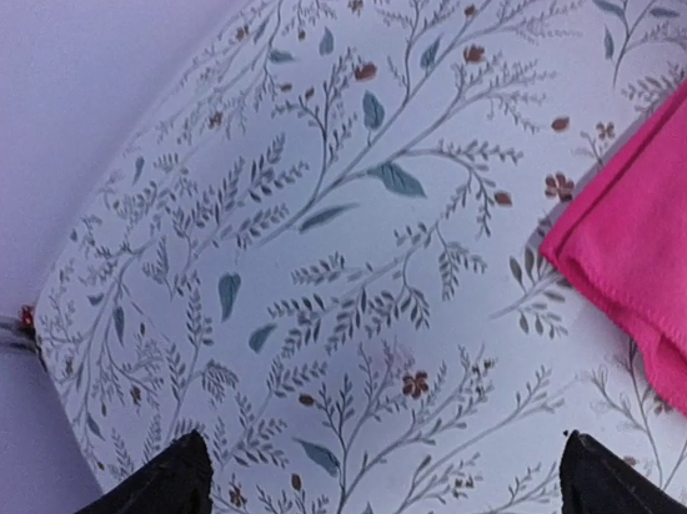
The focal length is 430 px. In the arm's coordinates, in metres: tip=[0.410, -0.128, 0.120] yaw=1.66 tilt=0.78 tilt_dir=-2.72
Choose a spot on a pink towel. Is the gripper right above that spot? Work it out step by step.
Pink towel: at (672, 241)
Where the gripper would land: (459, 413)
Gap right in the image ≈ 0.114 m
Gap up in the image ≈ 0.076 m
Image right, in the arm's axes = (cos(yaw), sin(yaw)) = (cos(1.66), sin(1.66)) = (-0.089, 0.996)
Image up, in the arm's axes = (-sin(yaw), cos(yaw)) = (-0.996, -0.089)
Move = gap right × image right + gap up × image up = 0.114 × (-0.089, 0.996) + 0.076 × (-0.996, -0.089) = (-0.086, 0.107) m
New position = tip + move = (0.410, -0.128) + (-0.086, 0.107) = (0.324, -0.021) m
Distance to move = √((-0.086)² + 0.107²) = 0.137 m
Lined up (within 0.02 m)? 0.137 ≥ 0.02, so no
